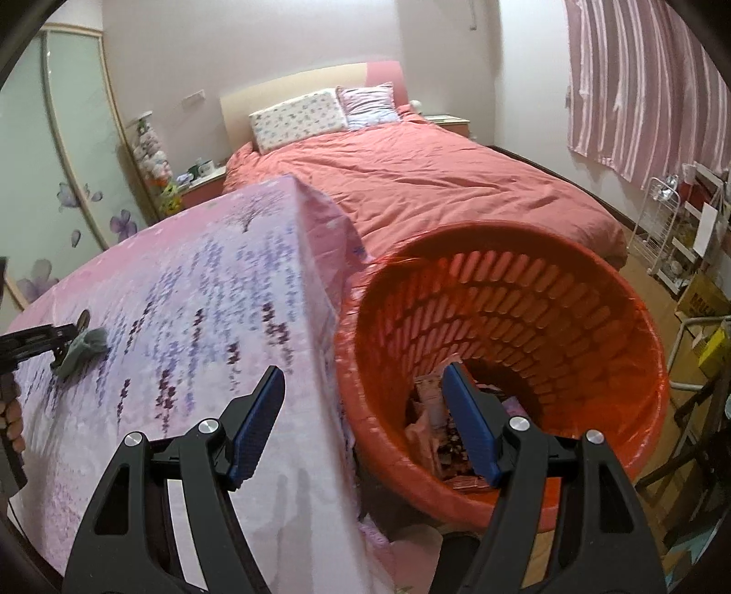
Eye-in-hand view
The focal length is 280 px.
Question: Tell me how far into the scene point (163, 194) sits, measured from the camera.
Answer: 166.6 cm.

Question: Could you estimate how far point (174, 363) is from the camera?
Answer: 17.9 cm.

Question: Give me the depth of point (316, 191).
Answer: 48.1 cm.

